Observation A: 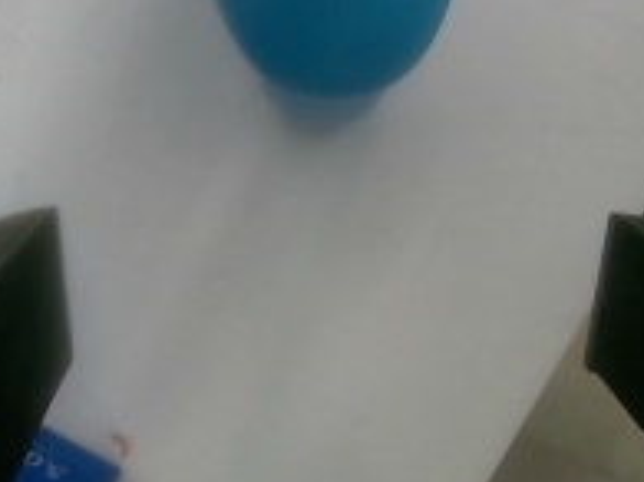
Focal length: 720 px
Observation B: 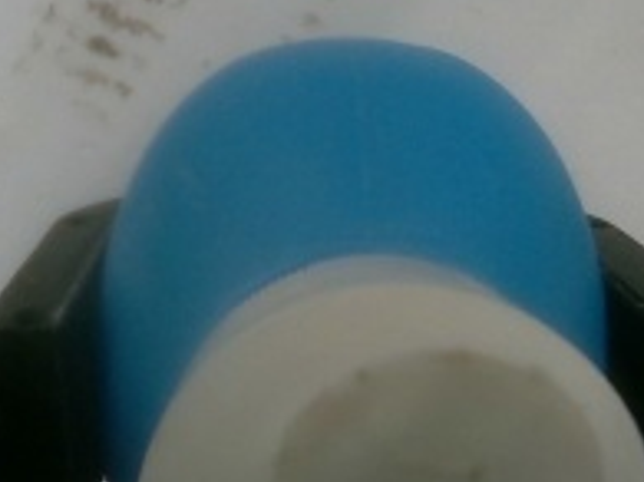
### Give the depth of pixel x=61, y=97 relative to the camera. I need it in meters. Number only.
0.241

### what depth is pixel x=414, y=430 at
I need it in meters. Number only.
0.058

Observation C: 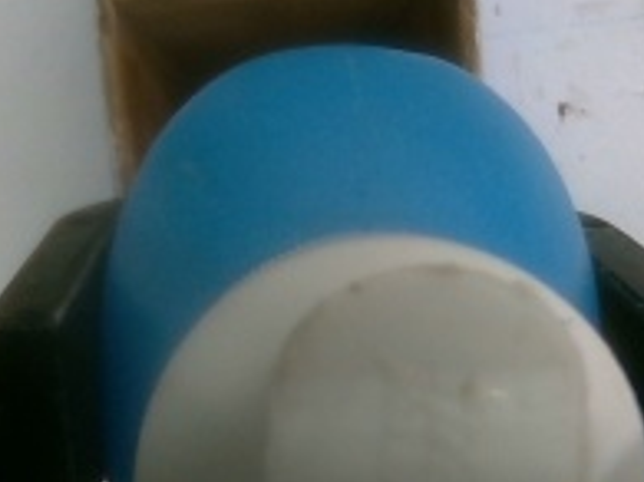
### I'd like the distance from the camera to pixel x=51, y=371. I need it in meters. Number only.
0.074

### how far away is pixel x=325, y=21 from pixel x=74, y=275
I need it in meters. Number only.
0.175

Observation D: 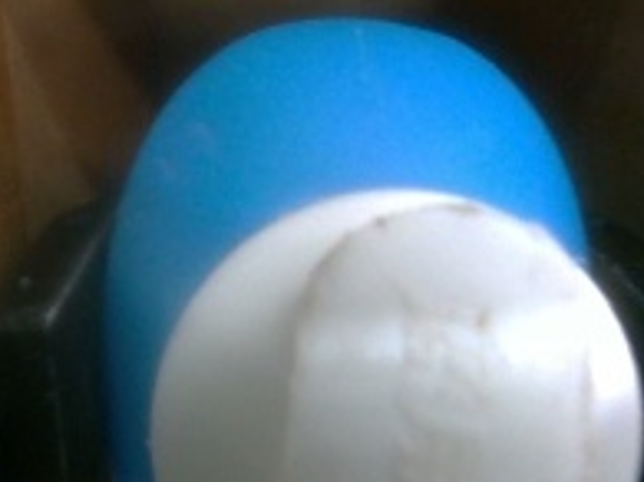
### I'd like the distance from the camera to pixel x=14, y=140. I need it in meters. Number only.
0.095

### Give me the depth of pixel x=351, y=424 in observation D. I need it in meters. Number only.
0.063

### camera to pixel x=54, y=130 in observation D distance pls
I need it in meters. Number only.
0.104

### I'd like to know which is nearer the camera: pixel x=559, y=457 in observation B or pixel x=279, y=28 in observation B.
pixel x=559, y=457 in observation B

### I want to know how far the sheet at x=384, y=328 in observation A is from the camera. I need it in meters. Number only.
0.300

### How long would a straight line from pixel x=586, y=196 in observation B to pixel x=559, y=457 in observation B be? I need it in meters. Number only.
0.216

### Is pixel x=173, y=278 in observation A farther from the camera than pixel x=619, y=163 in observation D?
Yes

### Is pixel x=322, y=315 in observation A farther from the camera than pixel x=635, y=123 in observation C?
No

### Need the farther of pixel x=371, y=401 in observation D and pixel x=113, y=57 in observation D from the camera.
pixel x=113, y=57 in observation D

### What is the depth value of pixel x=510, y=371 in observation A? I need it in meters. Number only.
0.304

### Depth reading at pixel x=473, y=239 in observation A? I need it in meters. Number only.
0.297

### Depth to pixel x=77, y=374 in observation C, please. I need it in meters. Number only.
0.079

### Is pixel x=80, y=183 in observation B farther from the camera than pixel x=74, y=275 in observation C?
Yes

